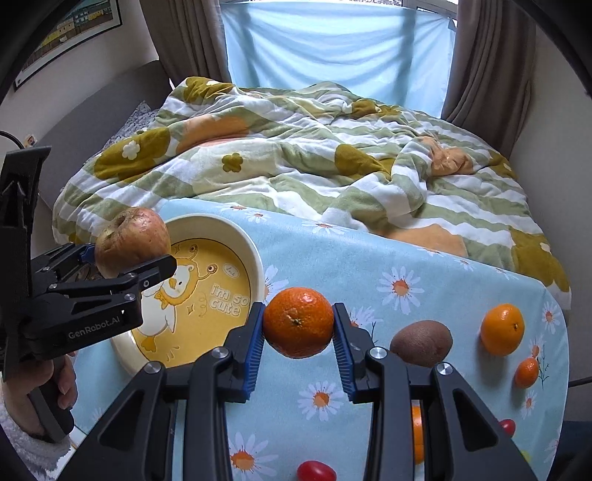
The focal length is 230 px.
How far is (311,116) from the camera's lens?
2.372 ft

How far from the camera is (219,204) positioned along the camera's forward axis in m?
0.335

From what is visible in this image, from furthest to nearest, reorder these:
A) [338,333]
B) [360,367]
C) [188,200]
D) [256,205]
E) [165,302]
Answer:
[256,205]
[188,200]
[165,302]
[338,333]
[360,367]

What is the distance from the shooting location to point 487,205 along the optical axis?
52.2 cm

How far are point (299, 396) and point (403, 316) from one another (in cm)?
13.0

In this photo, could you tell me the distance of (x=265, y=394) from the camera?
181mm

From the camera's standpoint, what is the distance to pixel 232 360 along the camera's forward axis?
0.073 m

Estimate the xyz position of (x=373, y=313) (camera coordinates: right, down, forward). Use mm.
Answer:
(78, 62, 216)

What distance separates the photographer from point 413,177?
51.3 centimetres

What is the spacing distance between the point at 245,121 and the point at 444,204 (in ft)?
2.301

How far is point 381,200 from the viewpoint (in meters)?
0.438

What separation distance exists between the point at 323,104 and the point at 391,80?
0.567 m

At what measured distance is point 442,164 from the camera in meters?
0.584

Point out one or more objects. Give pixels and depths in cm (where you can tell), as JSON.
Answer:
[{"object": "small mandarin", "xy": [526, 372]}, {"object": "brown fuzzy kiwi", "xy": [421, 343], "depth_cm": 16.3}, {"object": "bright orange mandarin", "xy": [298, 322], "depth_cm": 9.7}, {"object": "pale blue daisy-print tabletop", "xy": [370, 266], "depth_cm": 24.4}, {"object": "red cherry tomato", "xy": [316, 471]}]

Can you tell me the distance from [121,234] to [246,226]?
6.64 inches

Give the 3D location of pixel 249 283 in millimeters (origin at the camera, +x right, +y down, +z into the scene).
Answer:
(-49, 32, 232)

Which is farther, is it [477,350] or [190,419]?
[477,350]

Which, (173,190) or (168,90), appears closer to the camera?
(173,190)
